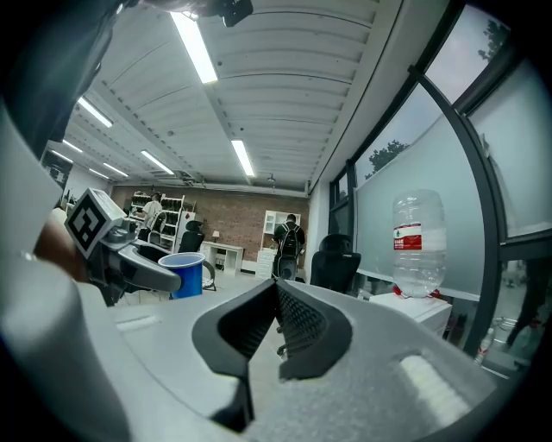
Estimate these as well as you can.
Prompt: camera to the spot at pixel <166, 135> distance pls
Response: The spot at pixel <166, 135> sits about 6.4 ft away.

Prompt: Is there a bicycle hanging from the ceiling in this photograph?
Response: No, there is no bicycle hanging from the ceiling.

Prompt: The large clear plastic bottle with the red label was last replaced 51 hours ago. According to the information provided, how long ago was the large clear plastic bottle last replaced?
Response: The large clear plastic bottle was last replaced 51 hours ago.

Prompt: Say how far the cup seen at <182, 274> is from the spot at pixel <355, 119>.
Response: Best guess: 6.6 ft.

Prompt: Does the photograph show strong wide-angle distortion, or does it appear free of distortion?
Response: The photograph shows strong wide-angle distortion, with curved lines and dark corners.

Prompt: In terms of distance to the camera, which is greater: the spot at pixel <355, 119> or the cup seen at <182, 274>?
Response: The more distant is the spot at pixel <355, 119>.

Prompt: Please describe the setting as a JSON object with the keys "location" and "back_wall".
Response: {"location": "indoor workspace", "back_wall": "brick"}

